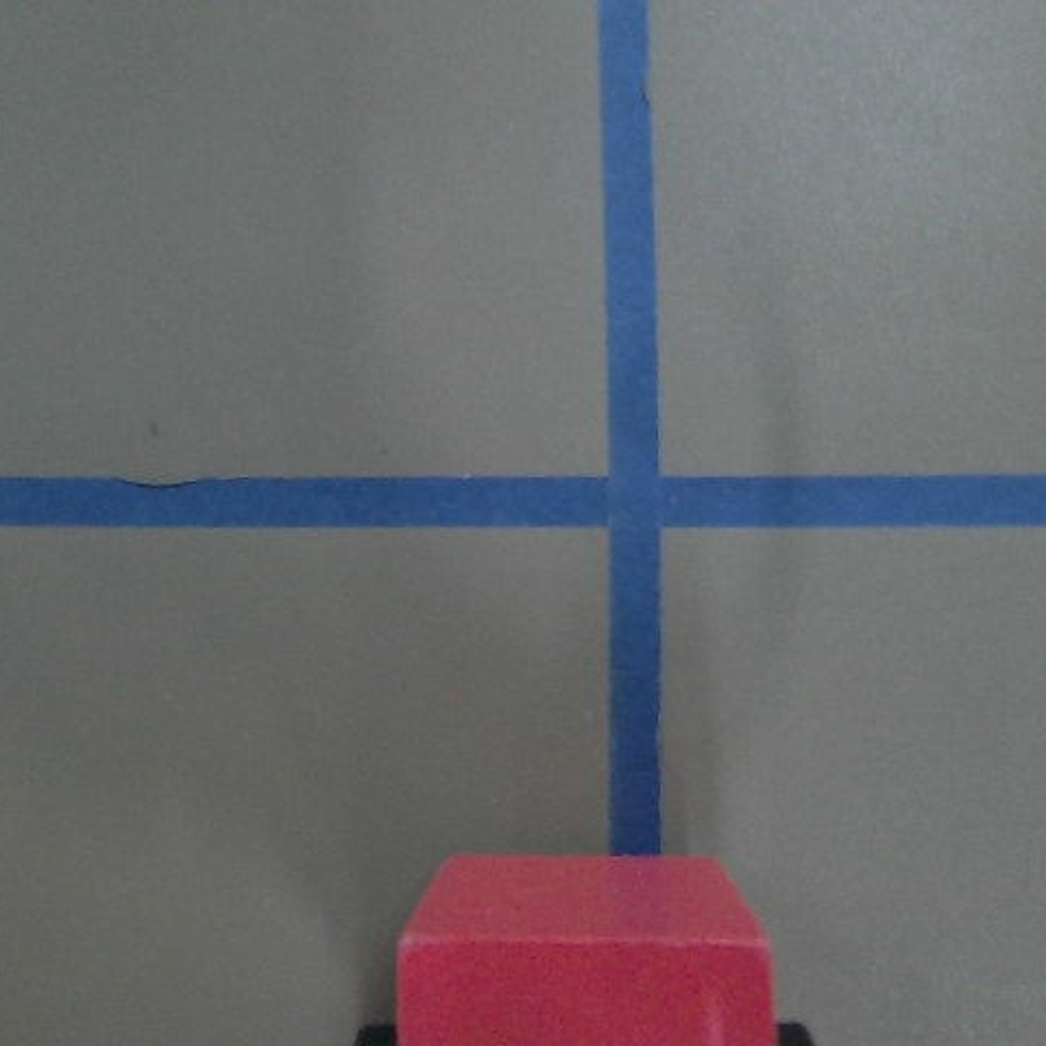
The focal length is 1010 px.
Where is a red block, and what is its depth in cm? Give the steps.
Pixel: (521, 949)
Endpoints: (399, 951), (768, 951)
Apparent span = 768 - 399 = 369 px
Real span ≈ 4.9 cm
Distance from the camera = focal length × real span / apparent span = 1010 × 4.9 / 369 = 13.4 cm
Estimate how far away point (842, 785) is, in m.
0.193
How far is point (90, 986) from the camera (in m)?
0.201
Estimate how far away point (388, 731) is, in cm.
19.9
